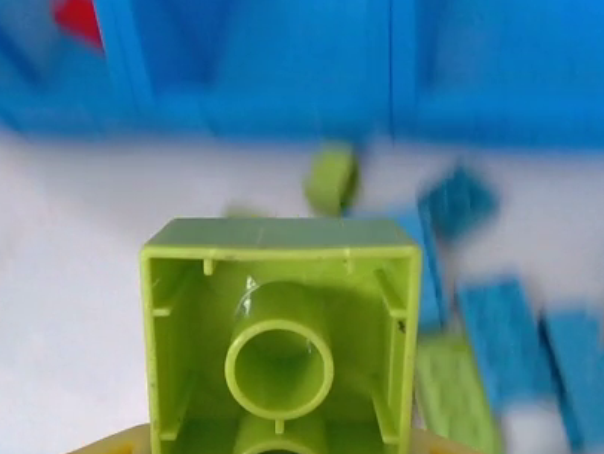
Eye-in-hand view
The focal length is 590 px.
Prompt: Can you confirm whether the blue brick at (494, 308) is narrower than 50 mm?
[a] Yes [b] No
Response: a

Prompt: Seen in the photo, is the blue brick at (494, 308) positioned left or right of the green brick at (283, 317)?
[a] left [b] right
Response: b

Prompt: Look at the blue brick at (494, 308). Is the green brick at (283, 317) closer to the camera than that, or farther?
[a] farther [b] closer
Response: b

